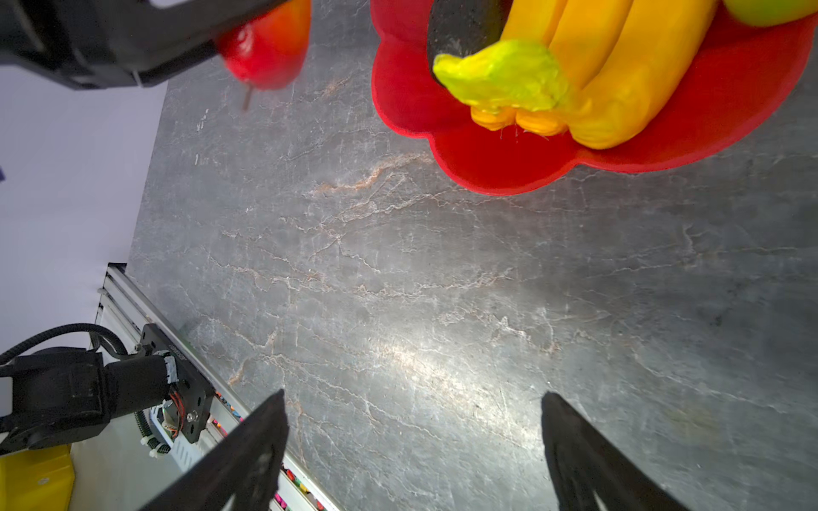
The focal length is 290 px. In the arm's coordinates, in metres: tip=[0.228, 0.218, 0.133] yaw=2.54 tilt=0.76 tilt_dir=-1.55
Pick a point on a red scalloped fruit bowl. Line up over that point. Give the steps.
Red scalloped fruit bowl: pixel (745, 71)
Going straight down, the gripper lands at: (494, 344)
Offset right in the picture ≈ 0.122 m
Offset up in the picture ≈ 0.125 m
Picture right, in the arm's axes = (cos(yaw), sin(yaw)) = (cos(2.54), sin(2.54)) = (-0.824, 0.566)
Picture up, in the arm's axes = (-sin(yaw), cos(yaw)) = (-0.566, -0.824)
Move = offset right · picture right + offset up · picture up = 0.122 · (-0.824, 0.566) + 0.125 · (-0.566, -0.824) = (-0.171, -0.034) m
Target = tip + move = (0.228, 0.218) + (-0.171, -0.034) = (0.057, 0.184) m
Distance to move = √((-0.171)² + (-0.034)²) = 0.174 m
Lined up before the move (within 0.02 m)? 0.174 ≥ 0.02, so no
